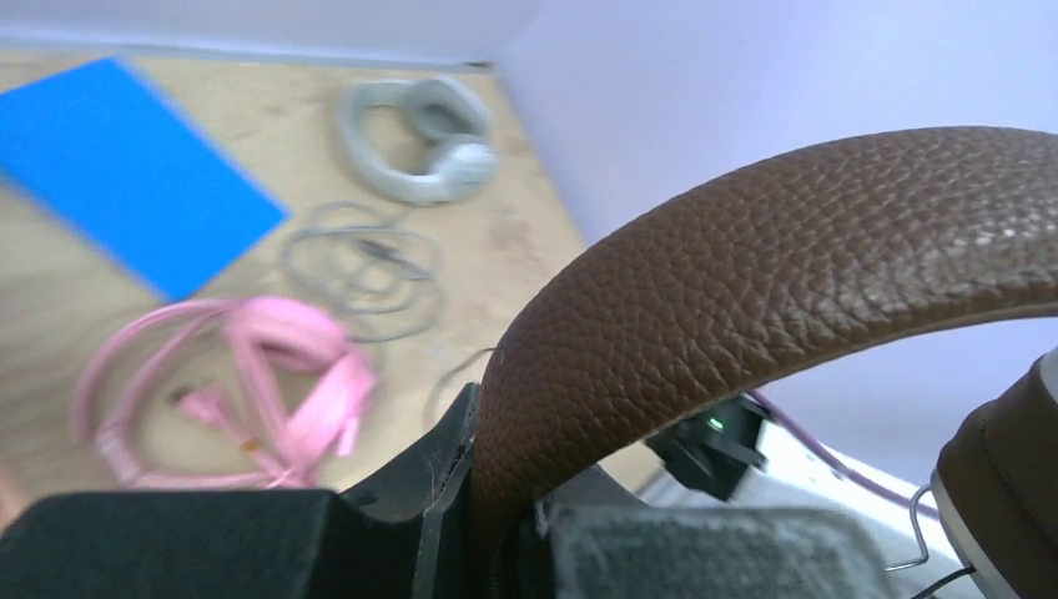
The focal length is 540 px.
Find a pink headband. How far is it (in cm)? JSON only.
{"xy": [281, 333], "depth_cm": 44.6}
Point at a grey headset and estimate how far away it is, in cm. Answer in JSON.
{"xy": [446, 112], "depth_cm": 73.2}
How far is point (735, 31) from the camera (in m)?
0.677
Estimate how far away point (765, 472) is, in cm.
40.5
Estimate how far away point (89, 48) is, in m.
0.543
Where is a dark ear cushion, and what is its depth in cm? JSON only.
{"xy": [997, 464], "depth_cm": 14.4}
